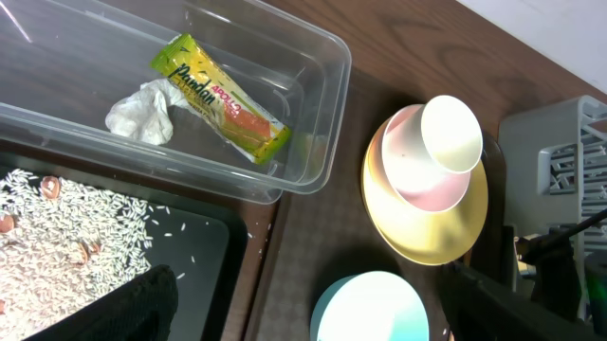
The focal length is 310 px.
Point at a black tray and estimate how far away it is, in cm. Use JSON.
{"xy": [211, 241], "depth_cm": 28.8}
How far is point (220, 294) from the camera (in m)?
0.281
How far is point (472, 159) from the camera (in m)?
0.298
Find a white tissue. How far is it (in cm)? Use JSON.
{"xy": [137, 119], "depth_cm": 24.7}
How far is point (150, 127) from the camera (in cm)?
26.3
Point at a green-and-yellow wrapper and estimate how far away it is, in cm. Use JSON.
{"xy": [241, 121], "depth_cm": 29.8}
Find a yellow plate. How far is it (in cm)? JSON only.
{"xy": [431, 237], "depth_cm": 37.3}
